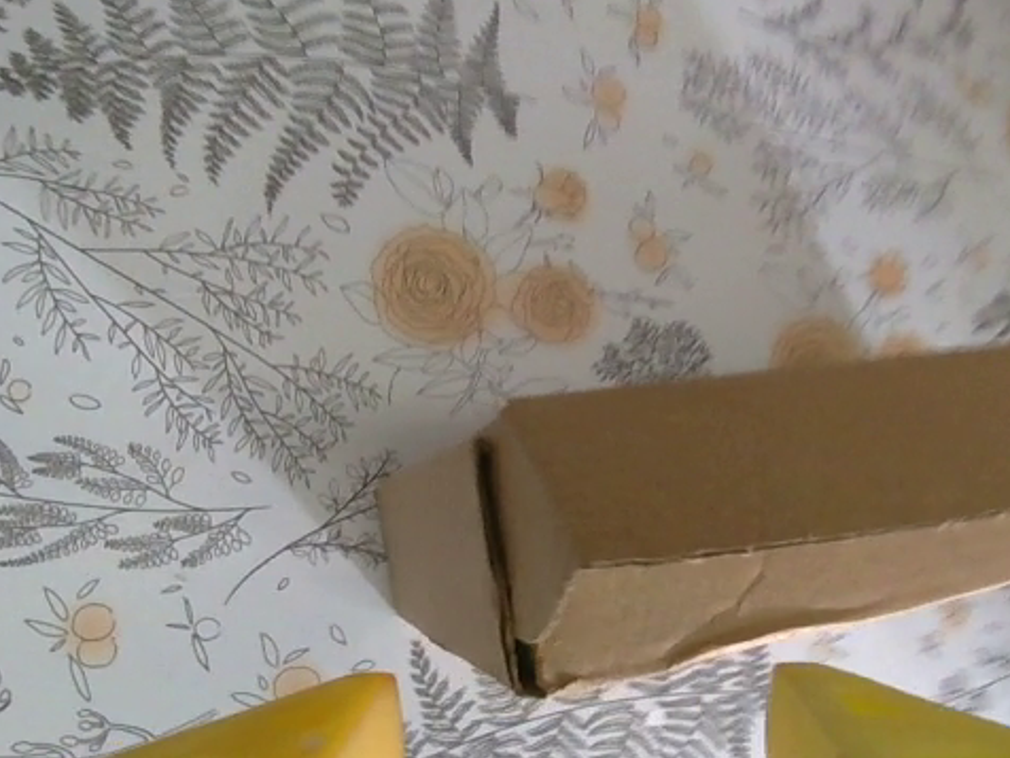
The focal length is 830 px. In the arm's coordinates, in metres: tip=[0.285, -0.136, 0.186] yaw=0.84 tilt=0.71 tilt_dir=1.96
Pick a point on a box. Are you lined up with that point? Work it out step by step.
Box: at (622, 531)
Going straight down, the gripper lands at: (510, 672)
Gap right in the picture ≈ 0.007 m
Gap up in the picture ≈ 0.019 m
Picture right, in the arm's axes = (cos(yaw), sin(yaw)) = (cos(0.84), sin(0.84)) = (0.667, 0.745)
Picture up, in the arm's axes = (-sin(yaw), cos(yaw)) = (-0.745, 0.667)
Move = gap right * picture right + gap up * picture up = 0.007 * (0.667, 0.745) + 0.019 * (-0.745, 0.667) = (-0.009, 0.018) m
Goal = tip + move = (0.285, -0.136) + (-0.009, 0.018) = (0.276, -0.118) m
Length of the move = sqrt((-0.009)^2 + 0.018^2) = 0.02012 m
Lined up (within 0.02 m)? 0.02012 >= 0.02, so no
